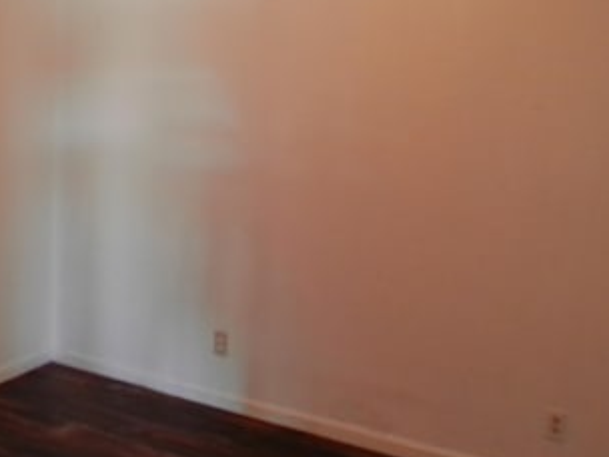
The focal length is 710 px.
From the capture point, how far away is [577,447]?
282cm

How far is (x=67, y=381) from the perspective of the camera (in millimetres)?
3472

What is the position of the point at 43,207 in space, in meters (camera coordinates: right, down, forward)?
(-1.36, -0.11, 3.52)

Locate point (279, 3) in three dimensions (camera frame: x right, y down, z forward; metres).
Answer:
(-0.11, -0.96, 3.00)

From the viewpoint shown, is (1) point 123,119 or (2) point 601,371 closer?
(2) point 601,371

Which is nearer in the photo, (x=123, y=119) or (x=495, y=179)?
(x=495, y=179)

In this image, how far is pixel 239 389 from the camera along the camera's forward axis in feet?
10.8

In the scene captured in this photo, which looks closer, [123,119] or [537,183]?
[537,183]

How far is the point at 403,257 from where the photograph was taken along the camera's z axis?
2955 mm

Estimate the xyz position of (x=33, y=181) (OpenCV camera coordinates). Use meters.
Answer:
(-1.37, -0.24, 3.42)

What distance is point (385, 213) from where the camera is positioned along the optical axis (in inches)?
116

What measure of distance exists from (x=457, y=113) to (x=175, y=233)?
4.49 feet

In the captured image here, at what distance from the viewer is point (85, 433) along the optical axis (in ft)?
9.71

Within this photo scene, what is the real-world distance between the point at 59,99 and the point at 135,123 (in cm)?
50

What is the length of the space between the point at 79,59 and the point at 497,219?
6.90 ft

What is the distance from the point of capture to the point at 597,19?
2.61 metres

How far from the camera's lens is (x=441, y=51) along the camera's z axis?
2.80 meters

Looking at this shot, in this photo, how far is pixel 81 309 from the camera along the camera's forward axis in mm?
3614

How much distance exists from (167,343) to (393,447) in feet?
3.73

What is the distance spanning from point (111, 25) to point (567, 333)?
238 centimetres

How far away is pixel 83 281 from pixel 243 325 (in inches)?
37.3
